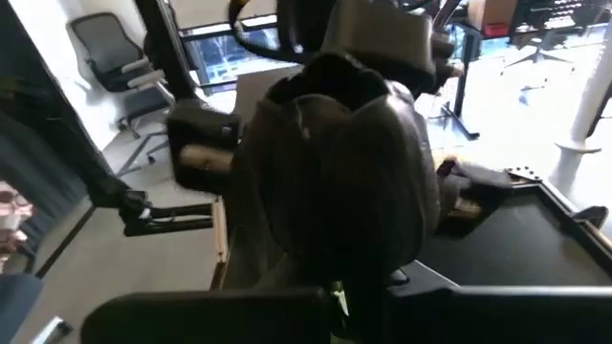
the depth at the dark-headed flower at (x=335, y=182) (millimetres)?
~77 millimetres

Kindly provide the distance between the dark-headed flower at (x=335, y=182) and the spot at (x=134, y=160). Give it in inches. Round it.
~129 inches

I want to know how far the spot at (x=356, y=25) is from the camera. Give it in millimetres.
~141 millimetres

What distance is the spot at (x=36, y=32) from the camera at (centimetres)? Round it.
~252 centimetres

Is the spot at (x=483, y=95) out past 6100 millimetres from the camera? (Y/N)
N

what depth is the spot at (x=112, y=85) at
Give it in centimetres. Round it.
~309 centimetres

